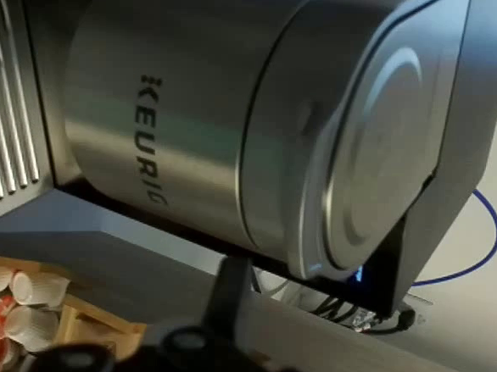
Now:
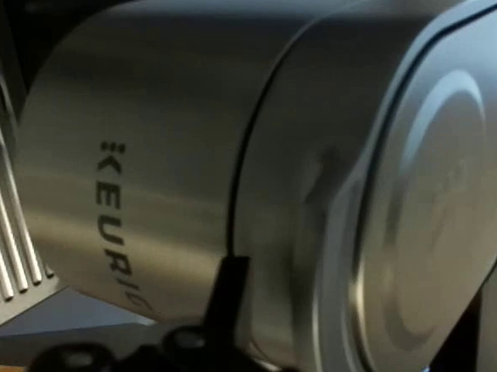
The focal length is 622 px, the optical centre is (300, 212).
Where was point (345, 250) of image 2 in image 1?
[322, 170]
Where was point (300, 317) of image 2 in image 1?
[287, 212]
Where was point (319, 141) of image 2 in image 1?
[310, 92]
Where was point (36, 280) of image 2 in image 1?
[23, 183]
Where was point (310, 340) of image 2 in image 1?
[293, 228]
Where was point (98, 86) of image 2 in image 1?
[139, 32]
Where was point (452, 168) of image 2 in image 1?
[395, 117]
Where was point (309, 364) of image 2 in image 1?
[290, 245]
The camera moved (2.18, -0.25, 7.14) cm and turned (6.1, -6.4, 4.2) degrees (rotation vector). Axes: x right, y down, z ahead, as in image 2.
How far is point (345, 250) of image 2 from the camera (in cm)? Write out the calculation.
In image 1: (322, 170)
Lens distortion: small
With the camera's turn undone = (322, 170) rotated by (-6.1, 6.4, -4.2) degrees = (391, 232)
Shift in x = 391 - 345 = 46 px
Pixels from centre = 391 - 300 = 91 px
Depth = (focal length * move right - pixels from centre * move ahead) / shift = (622 * 2.18 - 91 * 7.14) / 46 = (1355.96 - 649.74) / 46 = 706.22 / 46 = 15.4 cm
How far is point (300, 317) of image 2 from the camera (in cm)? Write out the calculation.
In image 1: (287, 212)
Lens distortion: small
With the camera's turn undone = (287, 212) rotated by (-6.1, 6.4, -4.2) degrees = (359, 277)
Shift in x = 359 - 300 = 59 px
Pixels from centre = 359 - 300 = 59 px
Depth = (focal length * move right - pixels from centre * move ahead) / shift = (622 * 2.18 - 59 * 7.14) / 59 = (1355.96 - 421.26) / 59 = 934.7 / 59 = 15.8 cm
